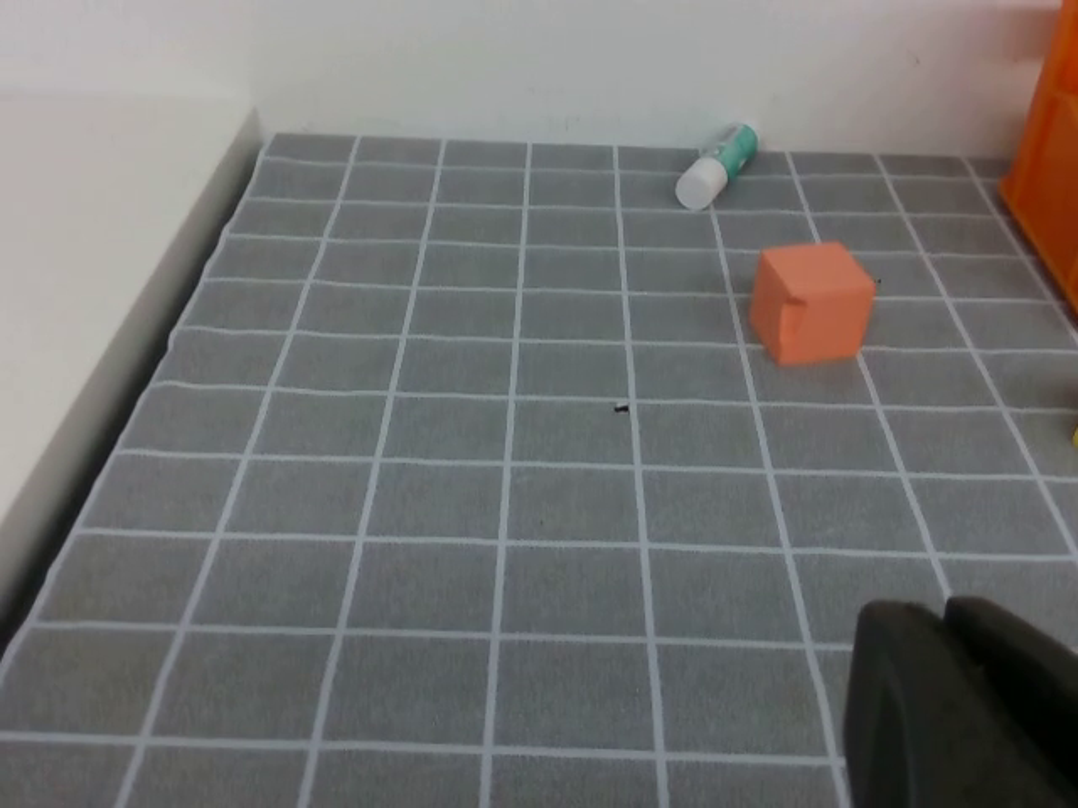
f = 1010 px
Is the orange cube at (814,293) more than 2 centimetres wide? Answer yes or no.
Yes
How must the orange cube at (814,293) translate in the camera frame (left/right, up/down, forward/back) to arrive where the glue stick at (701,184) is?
Left: 2.6 centimetres, up: 7.1 centimetres, forward: 11.6 centimetres
